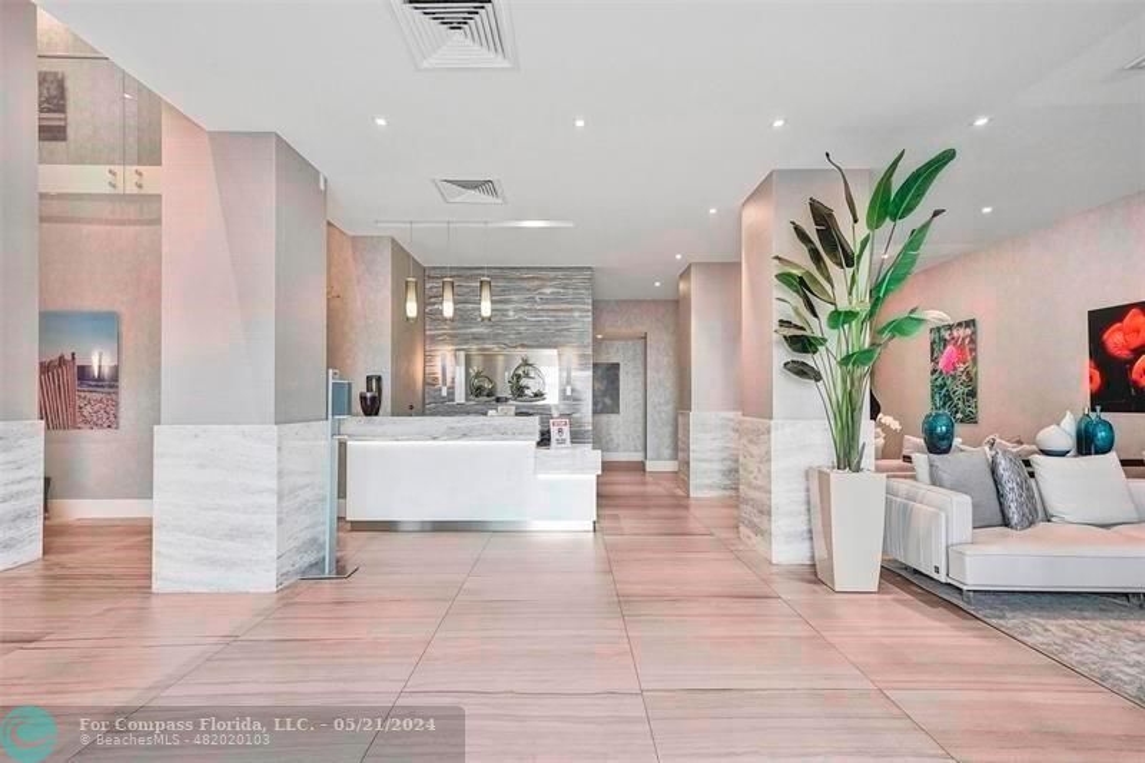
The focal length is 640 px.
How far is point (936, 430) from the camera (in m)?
5.074
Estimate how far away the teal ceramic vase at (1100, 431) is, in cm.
504.7
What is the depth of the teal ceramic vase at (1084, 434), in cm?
515.2
